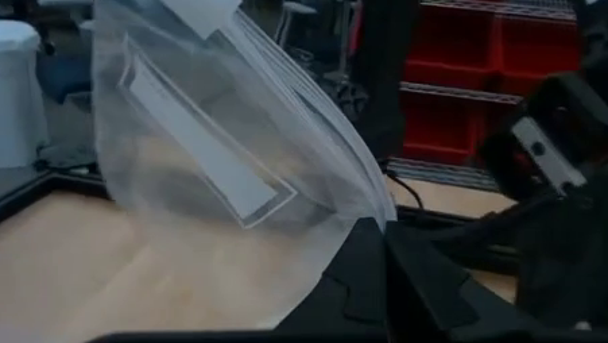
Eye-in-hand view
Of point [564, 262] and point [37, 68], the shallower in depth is point [564, 262].
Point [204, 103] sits 0.14 meters from the camera.
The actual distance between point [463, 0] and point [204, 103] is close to 1.69 meters.
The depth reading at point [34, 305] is 0.41 meters.
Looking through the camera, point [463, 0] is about 1.58 meters away.
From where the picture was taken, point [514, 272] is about 0.45 meters away.
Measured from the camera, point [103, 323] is 0.39 meters away.
